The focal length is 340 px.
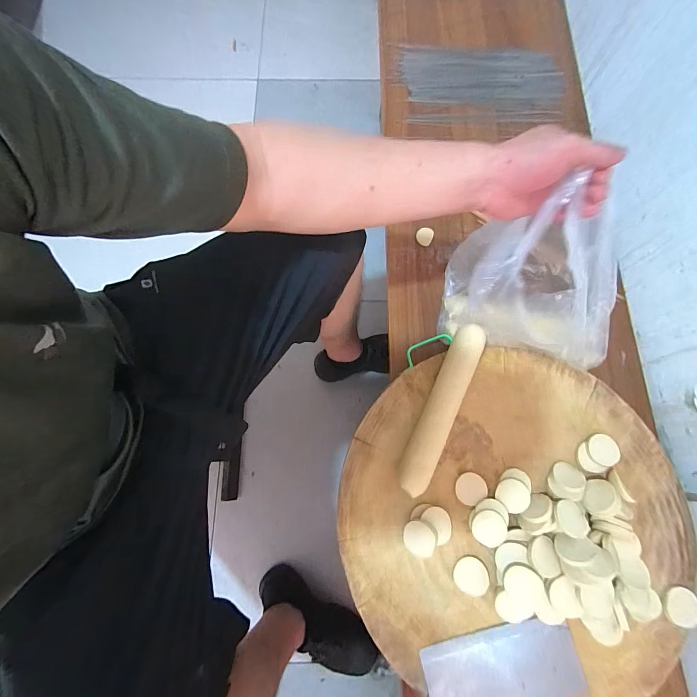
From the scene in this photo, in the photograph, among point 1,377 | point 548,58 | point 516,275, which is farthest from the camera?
point 548,58

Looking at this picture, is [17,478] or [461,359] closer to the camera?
[17,478]

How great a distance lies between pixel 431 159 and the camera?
12.38 inches

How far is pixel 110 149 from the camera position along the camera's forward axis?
0.203 metres

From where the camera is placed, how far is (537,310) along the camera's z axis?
44.6 centimetres

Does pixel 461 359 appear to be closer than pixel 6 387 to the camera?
No

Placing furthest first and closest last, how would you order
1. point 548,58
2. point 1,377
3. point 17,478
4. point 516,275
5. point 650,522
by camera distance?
1. point 548,58
2. point 650,522
3. point 516,275
4. point 17,478
5. point 1,377

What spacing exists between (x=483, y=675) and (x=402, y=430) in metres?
0.296

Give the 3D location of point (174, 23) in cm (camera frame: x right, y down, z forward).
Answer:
(-73.9, -138.3, 146.6)

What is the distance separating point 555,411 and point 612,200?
43.9 centimetres

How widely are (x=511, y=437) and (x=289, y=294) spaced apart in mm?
365

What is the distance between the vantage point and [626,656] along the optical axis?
0.419 metres

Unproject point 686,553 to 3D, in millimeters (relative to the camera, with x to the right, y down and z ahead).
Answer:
(435, 264, 444)

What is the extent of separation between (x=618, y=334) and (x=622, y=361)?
0.049 meters

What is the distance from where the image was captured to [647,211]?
579 mm

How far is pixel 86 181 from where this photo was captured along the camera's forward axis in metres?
0.206

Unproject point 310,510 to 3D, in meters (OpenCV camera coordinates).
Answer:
(-0.087, 0.378, 0.803)

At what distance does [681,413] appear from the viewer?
52.5 centimetres

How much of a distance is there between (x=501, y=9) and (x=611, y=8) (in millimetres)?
243

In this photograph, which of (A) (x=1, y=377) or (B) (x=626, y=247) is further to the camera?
(B) (x=626, y=247)

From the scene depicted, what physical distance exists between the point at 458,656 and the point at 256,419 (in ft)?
2.019

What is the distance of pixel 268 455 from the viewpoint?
0.850m

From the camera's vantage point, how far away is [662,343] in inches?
21.68
